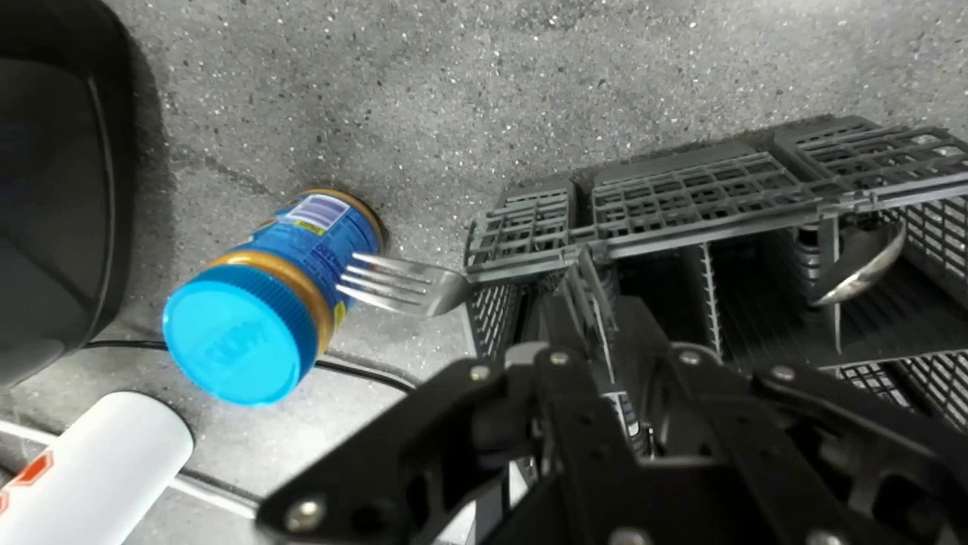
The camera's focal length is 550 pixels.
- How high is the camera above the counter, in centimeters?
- 33.6 centimeters
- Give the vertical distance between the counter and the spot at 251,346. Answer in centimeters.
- 13.2 centimeters
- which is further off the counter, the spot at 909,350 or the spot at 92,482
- the spot at 909,350
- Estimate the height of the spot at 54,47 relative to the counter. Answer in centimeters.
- 5.1 centimeters
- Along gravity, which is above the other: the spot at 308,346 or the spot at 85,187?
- the spot at 308,346
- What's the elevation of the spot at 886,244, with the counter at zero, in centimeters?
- 12.0 centimeters
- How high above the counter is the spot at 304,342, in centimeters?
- 12.6 centimeters
